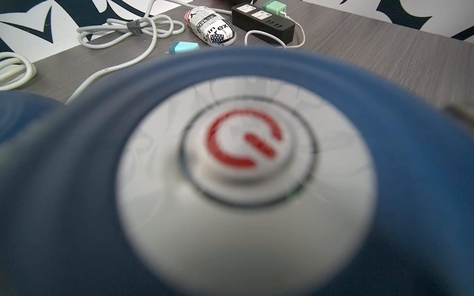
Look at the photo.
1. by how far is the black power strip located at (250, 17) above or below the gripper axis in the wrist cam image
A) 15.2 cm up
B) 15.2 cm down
A) 15.2 cm up
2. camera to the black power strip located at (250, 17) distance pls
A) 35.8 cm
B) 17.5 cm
A) 35.8 cm
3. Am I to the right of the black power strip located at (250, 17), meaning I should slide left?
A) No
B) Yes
A) No
